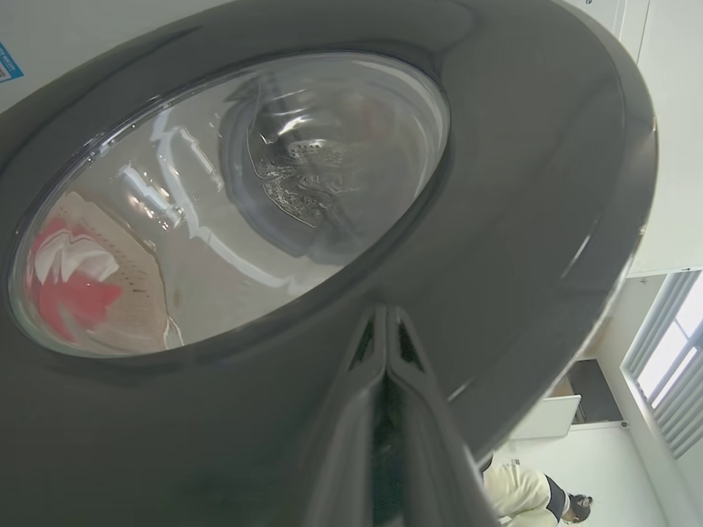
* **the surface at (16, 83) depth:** 37.4cm
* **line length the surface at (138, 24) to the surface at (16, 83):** 14.4cm
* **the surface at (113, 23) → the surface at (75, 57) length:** 5.4cm
